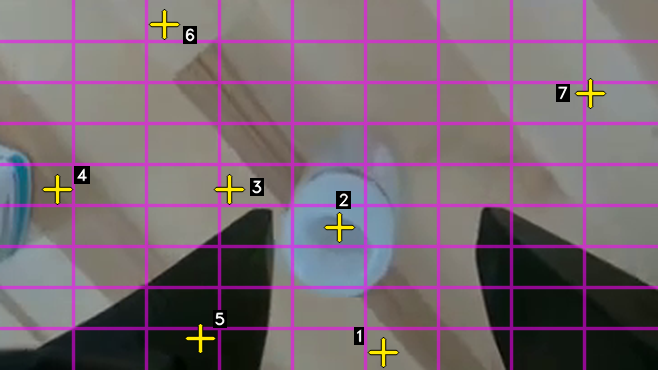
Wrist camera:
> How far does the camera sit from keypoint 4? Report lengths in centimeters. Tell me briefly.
Seen from the camera, keypoint 4 lies at a depth of 23.4 cm.
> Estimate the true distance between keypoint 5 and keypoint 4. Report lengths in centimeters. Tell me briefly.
The vector from keypoint 5 to keypoint 4 has a length of 19.5 cm.
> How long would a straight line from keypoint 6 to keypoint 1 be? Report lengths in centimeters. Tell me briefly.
The actual distance between keypoint 6 and keypoint 1 is close to 15.3 cm.
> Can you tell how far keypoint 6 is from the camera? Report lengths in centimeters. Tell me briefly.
The camera sees keypoint 6 at a depth of 20.4 cm.
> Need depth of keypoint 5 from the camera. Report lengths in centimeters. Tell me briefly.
From where the picture was taken, keypoint 5 is about 6.4 cm away.
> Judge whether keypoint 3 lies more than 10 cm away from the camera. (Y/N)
Y
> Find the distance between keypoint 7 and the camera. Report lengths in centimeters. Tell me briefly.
The distance from the camera to keypoint 7 is 19.5 cm.
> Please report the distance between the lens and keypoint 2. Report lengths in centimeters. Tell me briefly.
From the lens, keypoint 2 is about 15.0 cm away.
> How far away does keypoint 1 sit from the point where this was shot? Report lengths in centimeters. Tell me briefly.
The range from the camera to keypoint 1 is 24.3 cm.
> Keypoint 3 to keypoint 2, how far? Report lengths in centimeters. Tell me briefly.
The 3D distance between keypoint 3 and keypoint 2 comes to 8.6 cm.
